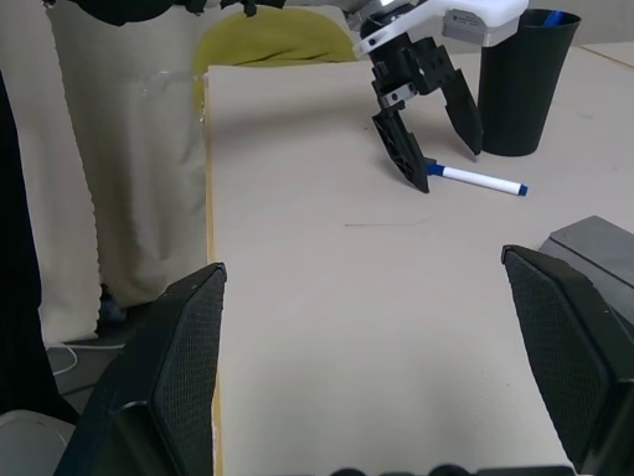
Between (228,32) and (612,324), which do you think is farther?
(228,32)

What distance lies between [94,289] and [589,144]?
1.193 metres

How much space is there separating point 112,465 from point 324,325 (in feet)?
0.692

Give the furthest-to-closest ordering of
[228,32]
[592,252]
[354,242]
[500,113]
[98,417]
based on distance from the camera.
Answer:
[228,32] → [500,113] → [354,242] → [592,252] → [98,417]

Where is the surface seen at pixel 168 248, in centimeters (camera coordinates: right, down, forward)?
(-41.6, 3.0, 137.7)

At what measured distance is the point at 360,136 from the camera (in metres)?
0.507

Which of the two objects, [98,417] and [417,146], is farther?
[417,146]

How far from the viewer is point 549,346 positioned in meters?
0.102

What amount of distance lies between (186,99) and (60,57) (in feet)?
0.908

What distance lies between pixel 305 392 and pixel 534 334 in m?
0.155

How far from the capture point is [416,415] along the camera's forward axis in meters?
0.229

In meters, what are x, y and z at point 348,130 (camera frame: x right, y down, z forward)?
(0.033, -0.114, 0.520)

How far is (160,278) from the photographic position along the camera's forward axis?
1417mm

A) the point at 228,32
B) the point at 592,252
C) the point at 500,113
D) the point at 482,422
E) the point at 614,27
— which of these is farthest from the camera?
the point at 614,27

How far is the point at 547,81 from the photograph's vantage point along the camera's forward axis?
42.6cm

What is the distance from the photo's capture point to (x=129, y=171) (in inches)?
48.91

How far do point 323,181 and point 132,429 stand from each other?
359 mm

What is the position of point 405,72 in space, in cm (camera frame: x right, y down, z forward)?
(7.1, -13.3, 39.1)

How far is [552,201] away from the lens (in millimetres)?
390

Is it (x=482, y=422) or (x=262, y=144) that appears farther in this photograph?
(x=262, y=144)

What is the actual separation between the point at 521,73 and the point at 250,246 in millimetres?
278

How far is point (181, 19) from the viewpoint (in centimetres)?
107.9

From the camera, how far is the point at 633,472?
0.079 metres
